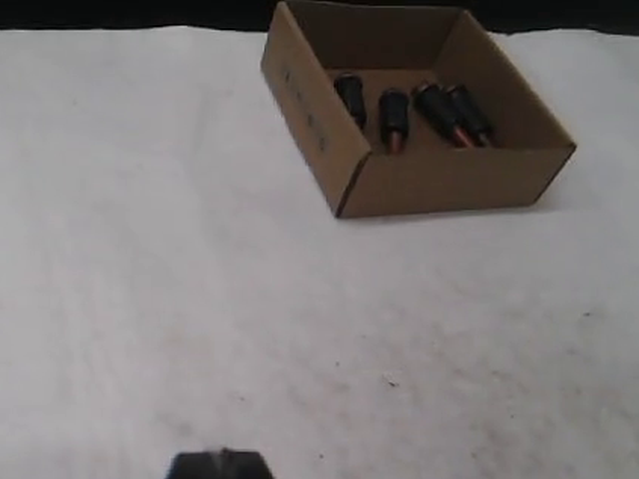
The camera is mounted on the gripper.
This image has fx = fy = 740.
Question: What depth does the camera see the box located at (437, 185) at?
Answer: I'd say 45.2 cm.

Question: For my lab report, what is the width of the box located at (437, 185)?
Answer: It's about 16.9 cm across.

